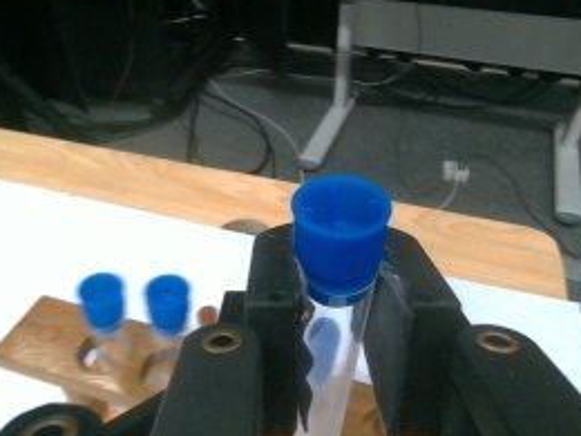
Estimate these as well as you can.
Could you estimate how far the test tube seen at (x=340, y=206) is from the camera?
About 2.9 in
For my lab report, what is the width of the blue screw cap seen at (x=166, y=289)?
About 0.5 in
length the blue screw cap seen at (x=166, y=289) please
About 0.8 in
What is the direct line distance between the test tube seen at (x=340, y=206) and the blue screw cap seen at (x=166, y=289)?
About 4.5 in
